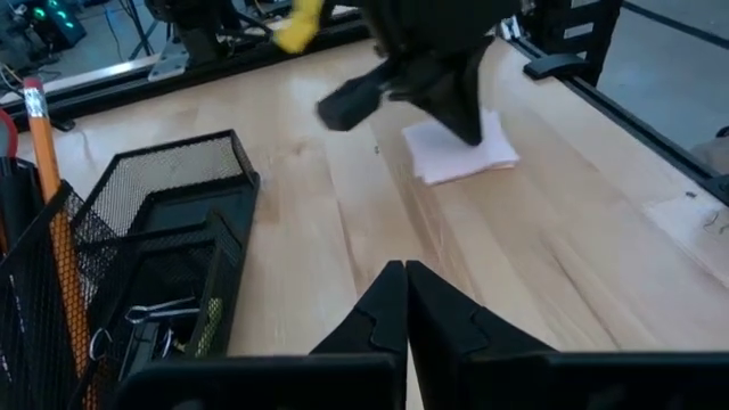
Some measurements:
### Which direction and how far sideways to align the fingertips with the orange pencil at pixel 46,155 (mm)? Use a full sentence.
Laterally, the orange pencil at pixel 46,155 lies away from the gripper tips by 172 millimeters to the left.

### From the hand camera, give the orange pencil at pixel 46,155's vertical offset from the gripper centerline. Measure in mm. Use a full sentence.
From the hand camera's perspective, the orange pencil at pixel 46,155 is offset from the gripper centerline by 18 millimeters up.

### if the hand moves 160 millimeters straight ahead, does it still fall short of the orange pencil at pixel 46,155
no

